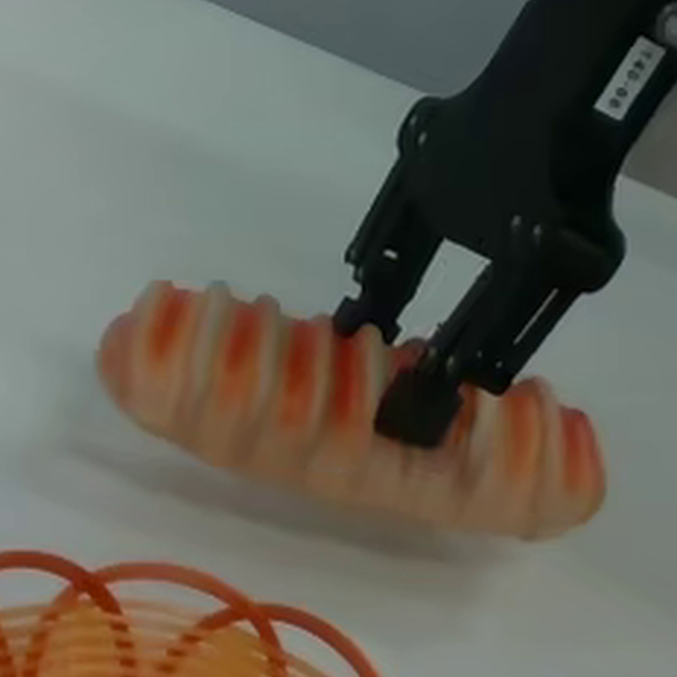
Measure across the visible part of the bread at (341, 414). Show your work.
Real size ≈ 13.9 cm
Endpoints: (103, 339), (601, 496)
Apparent size = √((601 − 103)² + (496 − 339)²) = 522 px
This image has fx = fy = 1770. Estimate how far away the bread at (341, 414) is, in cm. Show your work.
Depth = focal length × real size / apparent size = 1770 × 13.9 / 522 = 47.1 cm
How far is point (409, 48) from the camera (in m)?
0.871
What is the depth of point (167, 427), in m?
0.467
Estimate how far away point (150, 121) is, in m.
0.727
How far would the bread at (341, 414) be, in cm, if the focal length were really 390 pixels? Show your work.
Depth = focal length × real size / apparent size = 390 × 13.9 / 522 = 10.4 cm
